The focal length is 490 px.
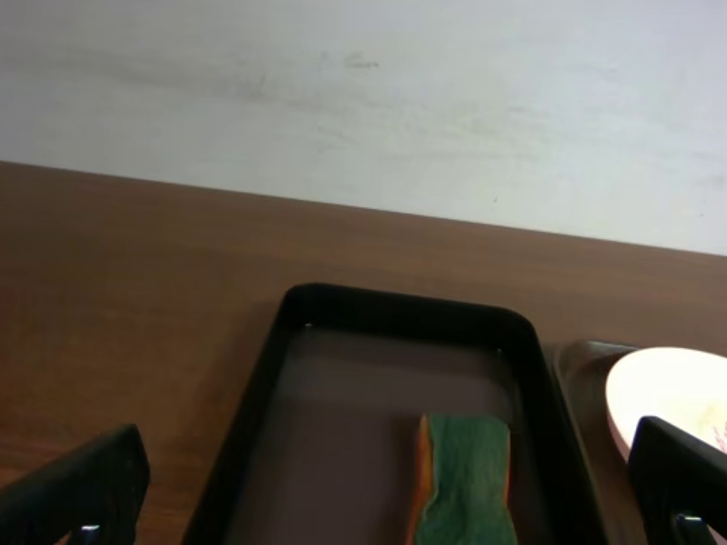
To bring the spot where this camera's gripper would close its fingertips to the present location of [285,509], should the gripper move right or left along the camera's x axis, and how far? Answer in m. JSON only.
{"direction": "left", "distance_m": 0.046}

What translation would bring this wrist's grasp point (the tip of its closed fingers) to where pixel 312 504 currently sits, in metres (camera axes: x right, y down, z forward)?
(-0.032, 0.091, 0.171)

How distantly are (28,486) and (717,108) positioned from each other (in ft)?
2.24

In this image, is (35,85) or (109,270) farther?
(35,85)

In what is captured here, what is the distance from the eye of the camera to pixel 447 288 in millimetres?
475

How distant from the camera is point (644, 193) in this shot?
0.59m

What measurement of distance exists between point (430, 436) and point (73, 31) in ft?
1.90

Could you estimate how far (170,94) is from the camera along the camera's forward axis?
581mm

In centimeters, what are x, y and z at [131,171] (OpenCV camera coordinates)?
(-28.9, -12.5, 63.0)

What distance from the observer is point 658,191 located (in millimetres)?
585

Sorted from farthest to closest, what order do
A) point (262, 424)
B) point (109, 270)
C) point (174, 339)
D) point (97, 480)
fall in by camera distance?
1. point (109, 270)
2. point (174, 339)
3. point (262, 424)
4. point (97, 480)

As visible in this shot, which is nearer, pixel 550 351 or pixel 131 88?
pixel 550 351

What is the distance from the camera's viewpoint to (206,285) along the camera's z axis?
1.445 ft

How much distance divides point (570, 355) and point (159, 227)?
420 mm

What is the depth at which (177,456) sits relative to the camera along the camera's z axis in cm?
28.7

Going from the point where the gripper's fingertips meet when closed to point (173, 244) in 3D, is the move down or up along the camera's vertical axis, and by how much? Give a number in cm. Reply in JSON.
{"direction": "up", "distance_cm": 6.1}

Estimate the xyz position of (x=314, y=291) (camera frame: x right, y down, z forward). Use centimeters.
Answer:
(-3.7, 1.5, 38.1)

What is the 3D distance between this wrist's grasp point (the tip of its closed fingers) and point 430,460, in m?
0.18

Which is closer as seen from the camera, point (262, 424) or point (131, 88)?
point (262, 424)

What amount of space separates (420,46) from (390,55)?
3.4cm

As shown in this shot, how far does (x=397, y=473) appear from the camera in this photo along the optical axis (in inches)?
11.33

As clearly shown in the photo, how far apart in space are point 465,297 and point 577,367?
121mm

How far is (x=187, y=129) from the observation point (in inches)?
23.56

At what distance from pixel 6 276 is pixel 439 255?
0.40 m

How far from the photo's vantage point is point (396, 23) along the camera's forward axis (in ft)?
1.72

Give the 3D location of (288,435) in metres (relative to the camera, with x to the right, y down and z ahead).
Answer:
(-0.046, 0.100, 0.305)

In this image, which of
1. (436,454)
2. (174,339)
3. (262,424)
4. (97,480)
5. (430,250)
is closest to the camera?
(97,480)
